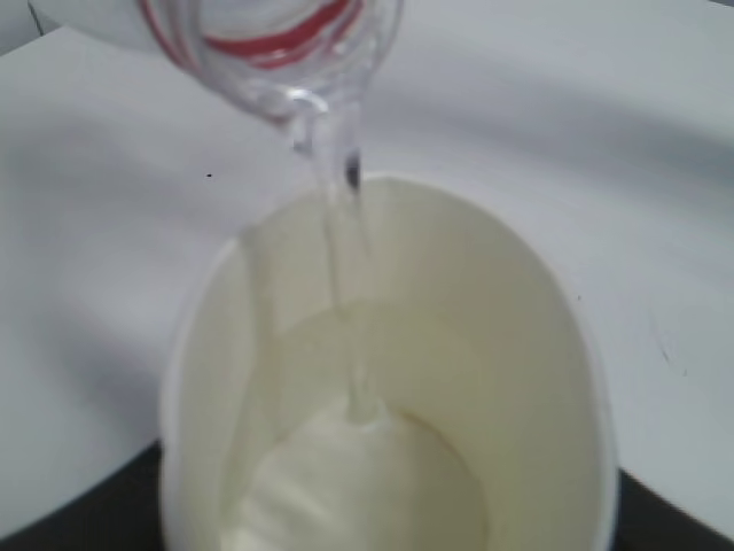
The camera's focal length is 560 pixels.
- Work out whether the spot at (555, 217) or the spot at (432, 32) is the more distant one.
- the spot at (432, 32)
- distance camera the spot at (142, 277)
Give it in m.
- 0.267m
- Need depth of the spot at (171, 91) from the camera. Give it in m.
- 0.389m
- the depth at the spot at (57, 412) (m)?
- 0.217m
- What distance is the spot at (454, 162) from the camera at (m)?
- 0.374m
- Find the depth of the spot at (48, 83). Give it in m.
- 0.386m
- how far is the spot at (57, 412) from the spot at (454, 162) in real life
Give it in m.
- 0.266m
